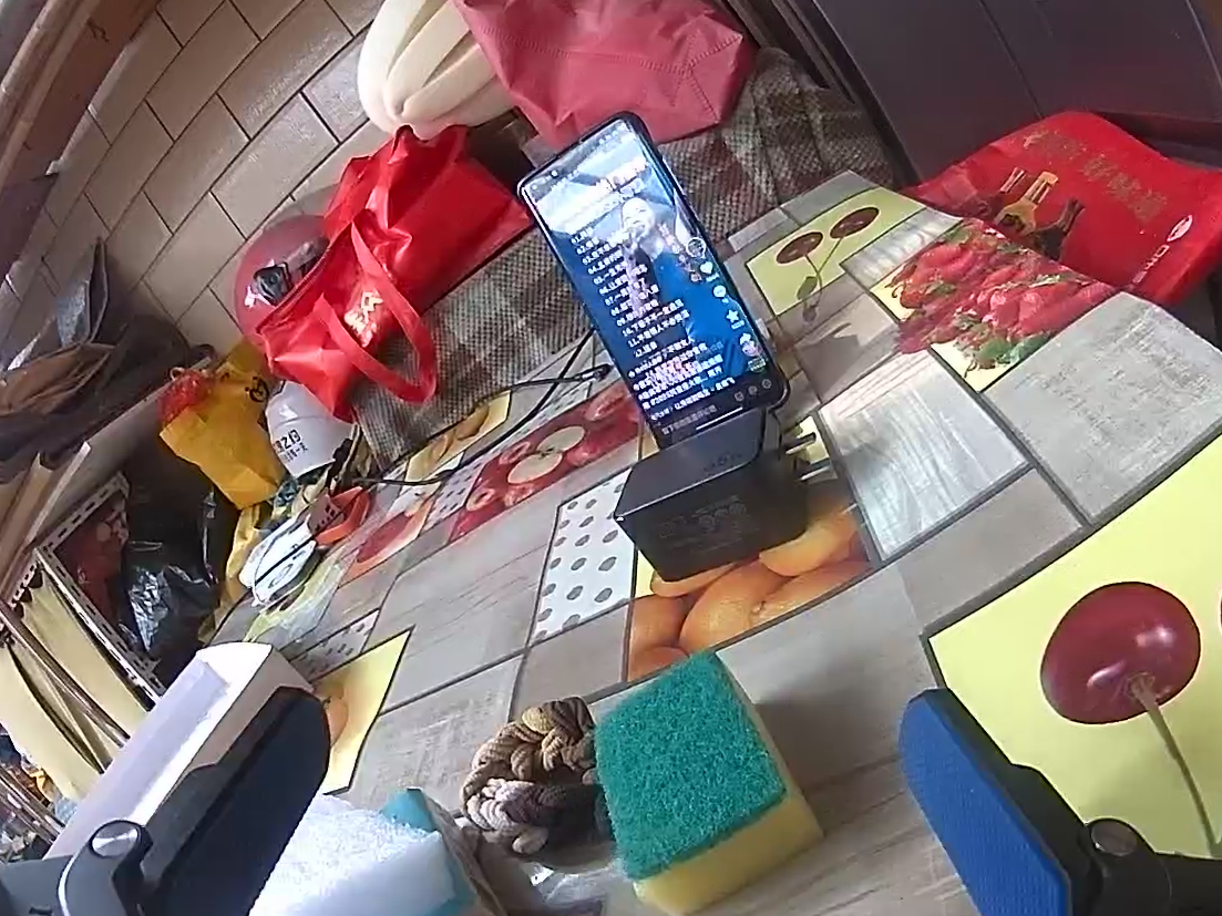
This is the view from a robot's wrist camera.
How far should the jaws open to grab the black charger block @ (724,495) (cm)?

7.0 cm

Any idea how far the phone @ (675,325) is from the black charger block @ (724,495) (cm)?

11.3 cm

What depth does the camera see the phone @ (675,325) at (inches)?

12.6 in

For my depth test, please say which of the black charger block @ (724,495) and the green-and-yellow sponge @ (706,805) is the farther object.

the black charger block

